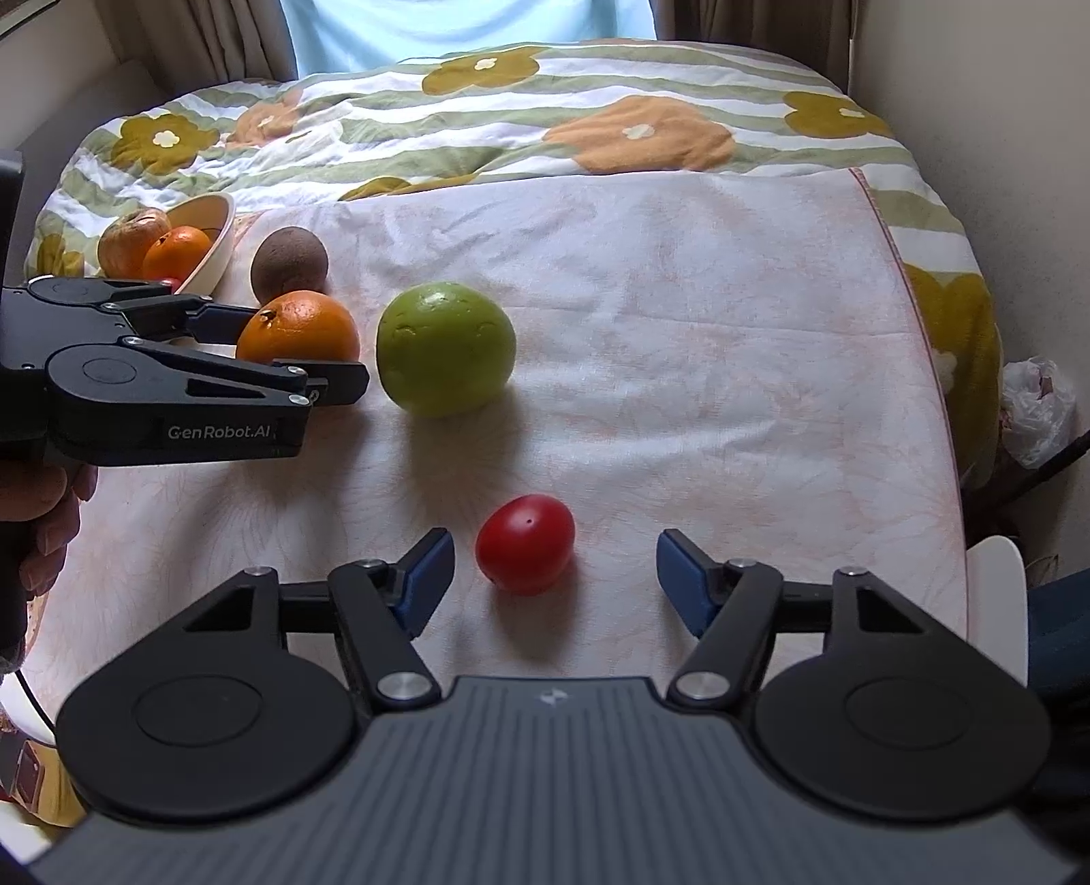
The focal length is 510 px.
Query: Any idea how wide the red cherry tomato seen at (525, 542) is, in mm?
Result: Close to 35 mm.
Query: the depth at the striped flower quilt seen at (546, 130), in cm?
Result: Roughly 71.7 cm.
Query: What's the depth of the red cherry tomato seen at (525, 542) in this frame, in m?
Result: It's about 0.154 m away.
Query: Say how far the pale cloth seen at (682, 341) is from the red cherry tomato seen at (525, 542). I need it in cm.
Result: It comes to 11.7 cm.
